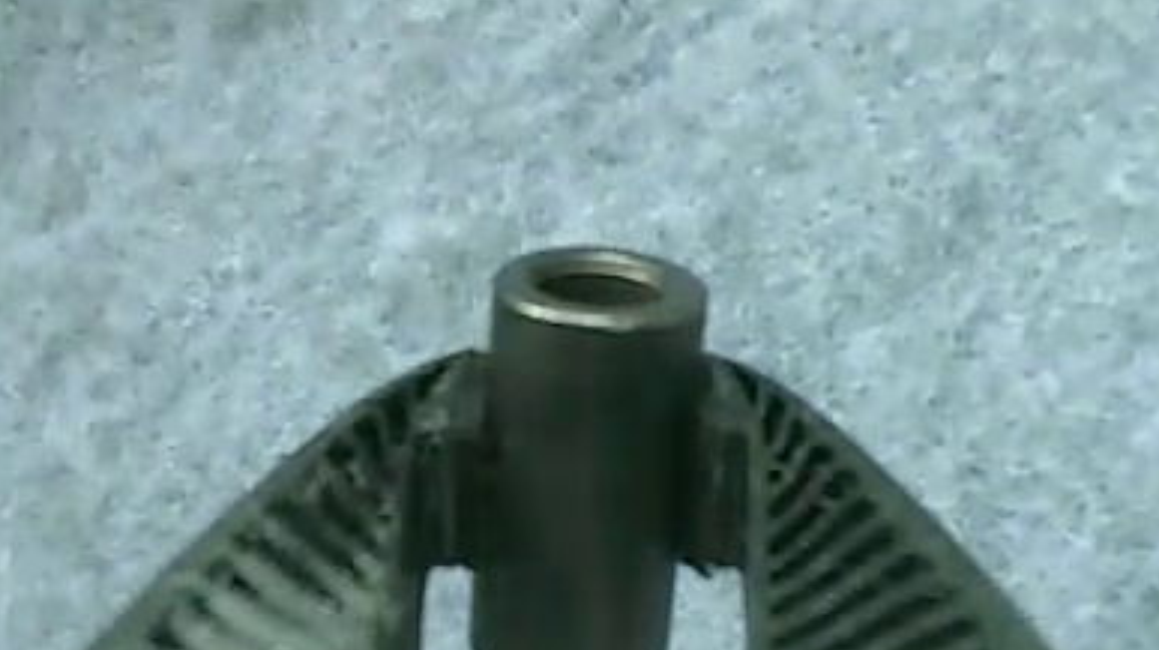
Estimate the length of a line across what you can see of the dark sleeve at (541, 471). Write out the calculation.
Real size: about 2.1 cm
Edges: (451, 469), (700, 477)
Size in pixels = sqrt((700 - 451)^2 + (477 - 469)^2) = 249 px
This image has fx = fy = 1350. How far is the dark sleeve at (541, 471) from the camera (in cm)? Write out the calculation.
Distance from the camera = focal length * real size / size in pixels = 1350 * 2.1 / 249 = 11.4 cm
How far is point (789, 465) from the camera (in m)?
0.11
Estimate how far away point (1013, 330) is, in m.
0.16
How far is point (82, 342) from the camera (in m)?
0.19
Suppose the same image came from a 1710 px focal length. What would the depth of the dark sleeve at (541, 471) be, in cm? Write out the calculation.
Distance from the camera = focal length * real size / size in pixels = 1710 * 2.1 / 249 = 14.4 cm
